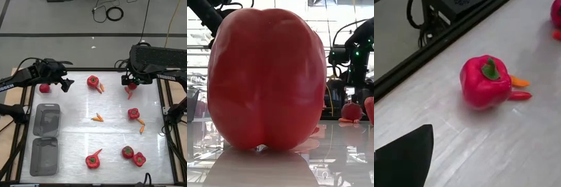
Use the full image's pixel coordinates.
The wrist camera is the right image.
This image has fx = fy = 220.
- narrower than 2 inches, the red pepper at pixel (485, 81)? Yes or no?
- no
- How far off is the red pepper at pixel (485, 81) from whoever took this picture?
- 11.5 inches
